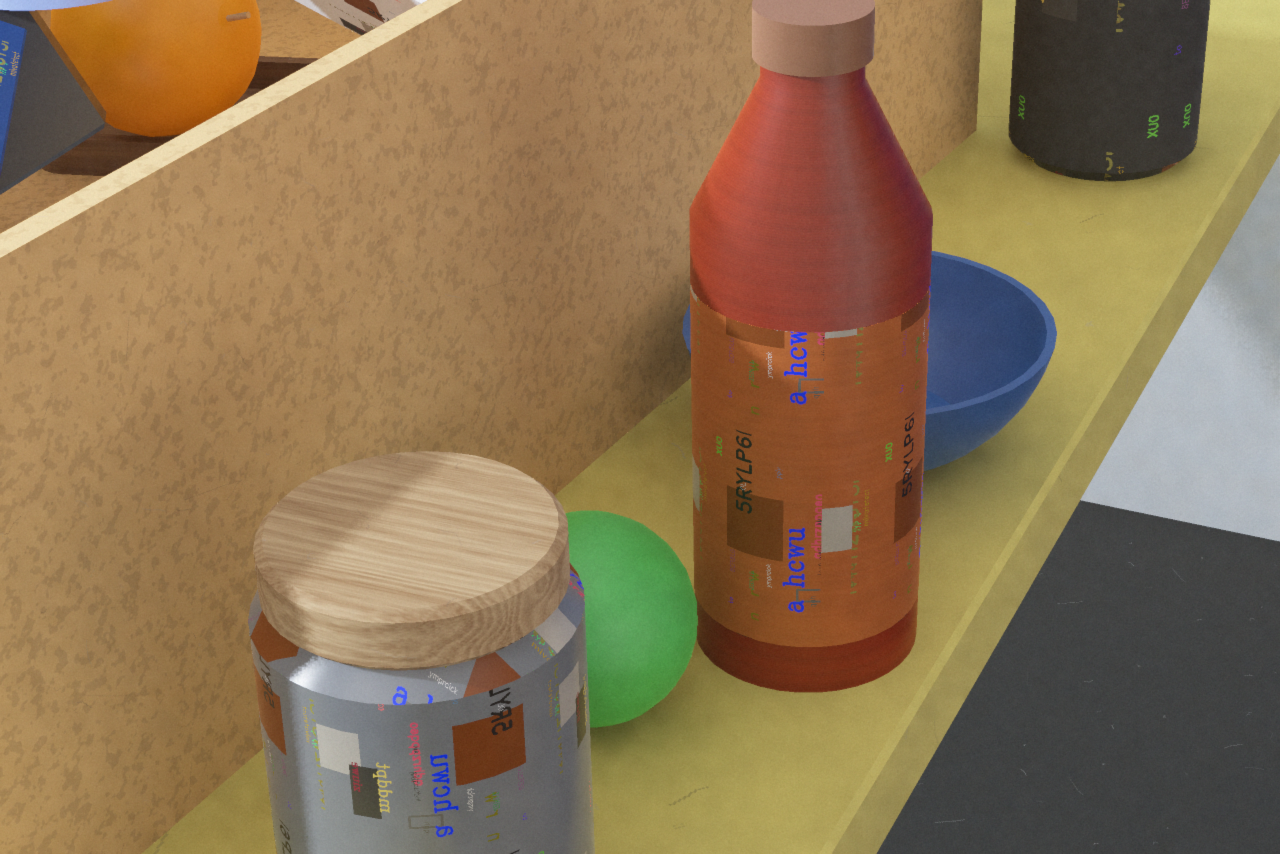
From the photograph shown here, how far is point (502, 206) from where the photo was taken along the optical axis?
692 millimetres

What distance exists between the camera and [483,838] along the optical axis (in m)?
0.523

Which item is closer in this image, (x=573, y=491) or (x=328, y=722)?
(x=328, y=722)

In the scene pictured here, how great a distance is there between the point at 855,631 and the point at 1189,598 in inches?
65.10

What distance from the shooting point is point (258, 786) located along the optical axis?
638 mm

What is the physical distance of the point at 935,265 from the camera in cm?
80.8

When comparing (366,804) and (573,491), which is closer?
(366,804)

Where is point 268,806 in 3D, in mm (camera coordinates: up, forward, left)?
(-97, 630, 94)

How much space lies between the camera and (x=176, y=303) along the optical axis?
0.576 metres

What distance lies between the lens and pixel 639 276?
77.3cm

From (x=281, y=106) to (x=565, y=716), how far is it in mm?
168

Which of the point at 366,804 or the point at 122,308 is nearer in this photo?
the point at 366,804

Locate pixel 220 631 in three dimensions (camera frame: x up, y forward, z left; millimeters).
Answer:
(-51, 622, 105)

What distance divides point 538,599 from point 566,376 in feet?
0.795

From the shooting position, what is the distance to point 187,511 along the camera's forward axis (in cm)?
59.8

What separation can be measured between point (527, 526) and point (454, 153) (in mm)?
172

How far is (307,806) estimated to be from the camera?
0.526 m

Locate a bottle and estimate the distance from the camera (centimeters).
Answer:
(809,366), 61.8 centimeters
